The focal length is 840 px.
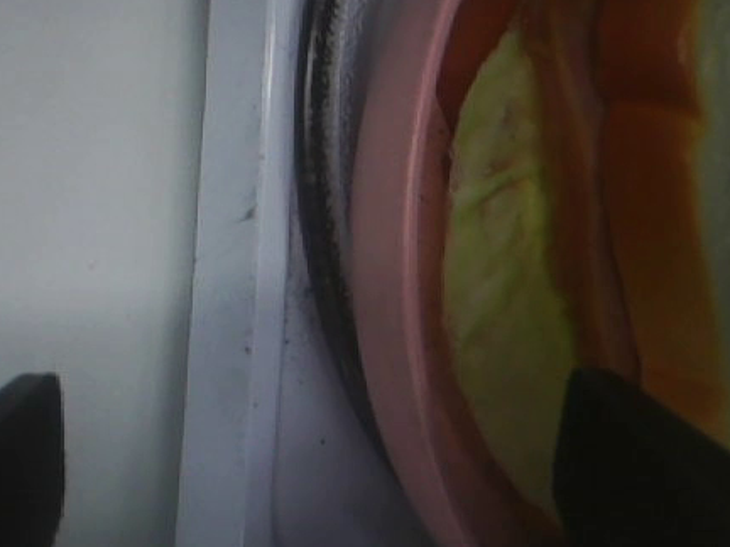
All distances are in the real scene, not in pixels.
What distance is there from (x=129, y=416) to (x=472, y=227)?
0.100 meters

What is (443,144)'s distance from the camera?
172 mm

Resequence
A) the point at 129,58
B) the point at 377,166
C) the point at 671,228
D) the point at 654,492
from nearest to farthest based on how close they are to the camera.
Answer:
the point at 654,492 < the point at 377,166 < the point at 671,228 < the point at 129,58

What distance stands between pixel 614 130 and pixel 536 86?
1.9cm

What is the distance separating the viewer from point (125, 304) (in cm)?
20.9

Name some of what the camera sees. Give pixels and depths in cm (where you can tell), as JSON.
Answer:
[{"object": "pink plate", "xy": [389, 265], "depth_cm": 15.2}, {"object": "sandwich", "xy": [617, 230], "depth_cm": 18.6}, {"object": "glass turntable", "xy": [328, 179]}]

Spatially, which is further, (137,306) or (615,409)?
(137,306)

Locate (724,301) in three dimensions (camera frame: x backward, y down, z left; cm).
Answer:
(-18.8, 0.6, -7.6)

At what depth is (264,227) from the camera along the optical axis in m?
0.176

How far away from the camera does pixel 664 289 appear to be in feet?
0.615

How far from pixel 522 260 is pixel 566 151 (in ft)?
0.082

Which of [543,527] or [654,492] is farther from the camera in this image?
[543,527]

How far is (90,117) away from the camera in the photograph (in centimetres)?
19.8

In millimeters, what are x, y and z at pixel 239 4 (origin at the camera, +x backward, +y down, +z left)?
(-182, -60, 28)

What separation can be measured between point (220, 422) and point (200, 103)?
0.271 feet

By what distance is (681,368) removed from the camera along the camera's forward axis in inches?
7.56

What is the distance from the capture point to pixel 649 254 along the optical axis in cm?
18.5

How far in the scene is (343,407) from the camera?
19.7 cm
